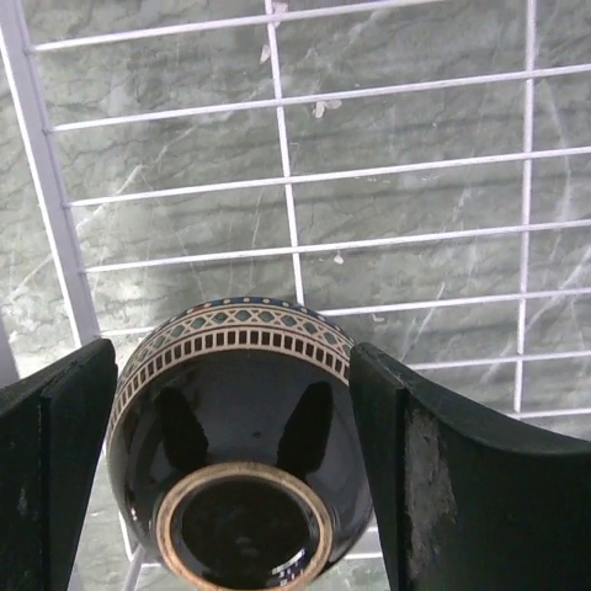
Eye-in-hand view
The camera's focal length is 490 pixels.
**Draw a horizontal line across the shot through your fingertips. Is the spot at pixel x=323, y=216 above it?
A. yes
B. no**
A.

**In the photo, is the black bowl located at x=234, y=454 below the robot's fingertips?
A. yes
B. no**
A.

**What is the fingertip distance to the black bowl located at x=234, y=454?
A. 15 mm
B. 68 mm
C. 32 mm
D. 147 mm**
C.

